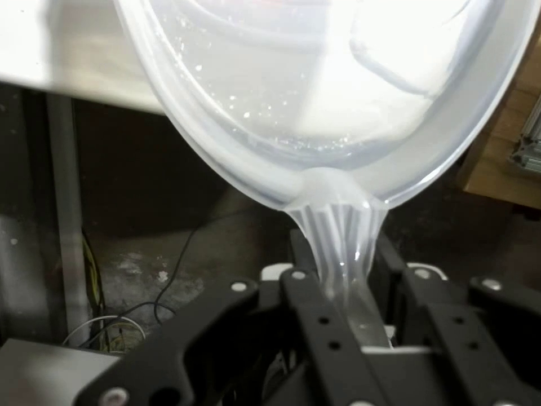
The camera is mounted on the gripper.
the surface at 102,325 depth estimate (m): 1.573
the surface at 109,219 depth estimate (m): 1.416
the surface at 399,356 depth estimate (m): 0.096
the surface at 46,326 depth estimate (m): 1.445
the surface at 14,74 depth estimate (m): 0.350
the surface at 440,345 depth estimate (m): 0.091
